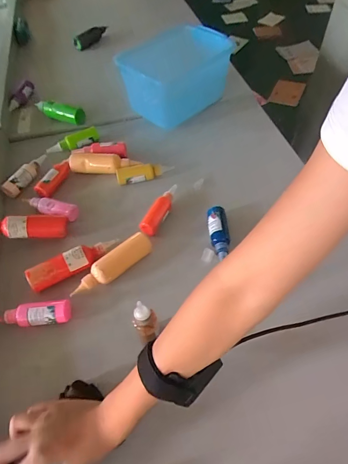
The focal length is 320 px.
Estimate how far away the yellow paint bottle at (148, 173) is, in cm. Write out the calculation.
Edges: (116, 177), (174, 167)
Actual size ≈ 11.7 cm
Size in the image = √((174 - 116)² + (177 - 167)²) = 59 px
Depth = focal length · actual size / size in the image = 320 · 11.7 / 59 = 63.5 cm
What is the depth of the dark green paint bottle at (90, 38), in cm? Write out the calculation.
Edges: (74, 45), (107, 28)
Actual size ≈ 11.0 cm
Size in the image = √((107 - 74)² + (45 - 28)²) = 37 px
Depth = focal length · actual size / size in the image = 320 · 11.0 / 37 = 95.1 cm
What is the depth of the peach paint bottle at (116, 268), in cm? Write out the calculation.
Edges: (70, 296), (149, 237)
Actual size ≈ 15.4 cm
Size in the image = √((149 - 70)² + (296 - 237)²) = 99 px
Depth = focal length · actual size / size in the image = 320 · 15.4 / 99 = 49.8 cm
